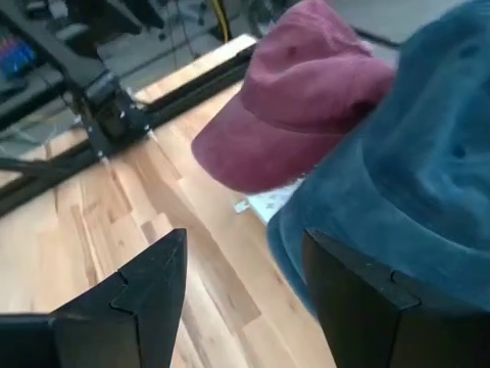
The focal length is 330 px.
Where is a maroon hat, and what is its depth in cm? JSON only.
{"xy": [316, 83], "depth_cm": 28.2}
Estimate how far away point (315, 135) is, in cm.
29.6
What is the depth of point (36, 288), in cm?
51.1
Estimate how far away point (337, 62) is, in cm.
28.2
